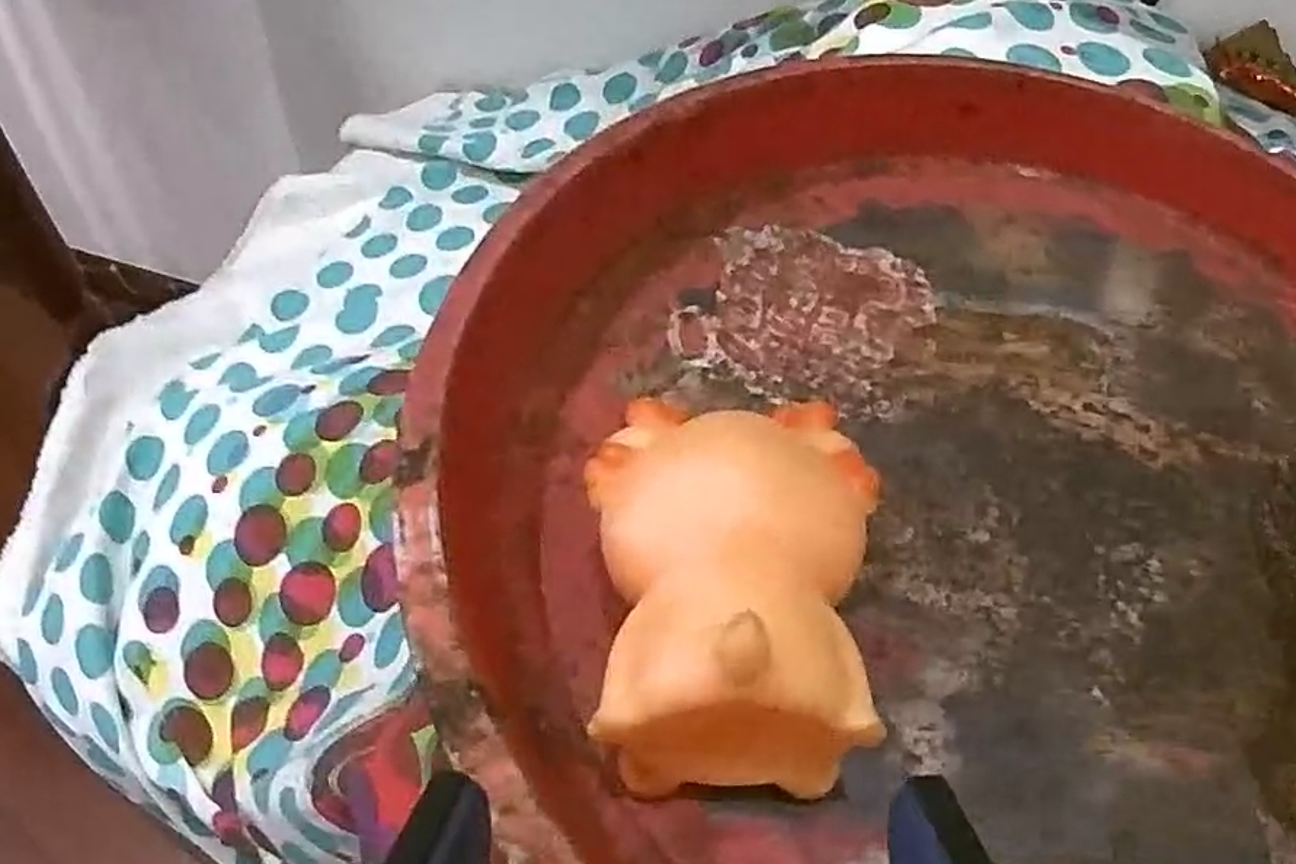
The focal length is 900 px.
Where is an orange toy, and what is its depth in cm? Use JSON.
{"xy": [738, 678], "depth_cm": 13.5}
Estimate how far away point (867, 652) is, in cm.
19.0
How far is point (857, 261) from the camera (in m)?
0.259
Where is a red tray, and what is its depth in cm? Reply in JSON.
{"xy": [1270, 685], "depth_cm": 18.1}
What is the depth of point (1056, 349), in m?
0.239
